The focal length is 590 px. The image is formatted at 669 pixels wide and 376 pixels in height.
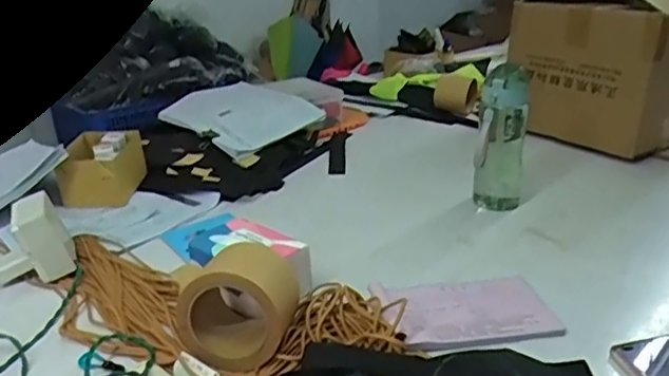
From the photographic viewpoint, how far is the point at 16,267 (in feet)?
2.390

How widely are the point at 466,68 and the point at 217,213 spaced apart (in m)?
0.770

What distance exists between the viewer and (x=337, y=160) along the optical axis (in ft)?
3.481

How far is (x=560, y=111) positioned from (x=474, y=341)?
2.157 ft

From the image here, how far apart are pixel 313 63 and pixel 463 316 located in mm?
1876

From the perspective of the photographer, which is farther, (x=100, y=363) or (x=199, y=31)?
(x=199, y=31)

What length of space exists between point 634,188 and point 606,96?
0.576 ft

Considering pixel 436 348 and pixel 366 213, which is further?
pixel 366 213

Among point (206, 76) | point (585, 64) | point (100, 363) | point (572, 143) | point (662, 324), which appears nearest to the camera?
point (100, 363)

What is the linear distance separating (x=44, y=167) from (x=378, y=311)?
55.0cm

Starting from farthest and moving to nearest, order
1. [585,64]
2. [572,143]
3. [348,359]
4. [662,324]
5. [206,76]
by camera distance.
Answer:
[206,76] → [572,143] → [585,64] → [662,324] → [348,359]

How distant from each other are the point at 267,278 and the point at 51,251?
1.062ft

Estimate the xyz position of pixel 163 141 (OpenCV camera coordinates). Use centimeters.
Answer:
(-33.2, -9.1, 113.6)

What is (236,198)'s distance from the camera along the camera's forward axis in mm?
923

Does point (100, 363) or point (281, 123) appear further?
point (281, 123)

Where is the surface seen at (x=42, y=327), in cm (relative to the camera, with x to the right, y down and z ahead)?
(-32.1, 15.4, 64.7)

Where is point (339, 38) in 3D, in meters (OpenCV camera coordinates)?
(0.020, -0.619, 2.434)

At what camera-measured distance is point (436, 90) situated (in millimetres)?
1315

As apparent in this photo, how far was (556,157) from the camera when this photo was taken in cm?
109.7

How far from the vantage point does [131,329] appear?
25.00 inches

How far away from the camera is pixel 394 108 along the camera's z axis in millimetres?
1353

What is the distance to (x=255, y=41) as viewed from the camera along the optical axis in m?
2.821

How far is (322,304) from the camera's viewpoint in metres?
0.631
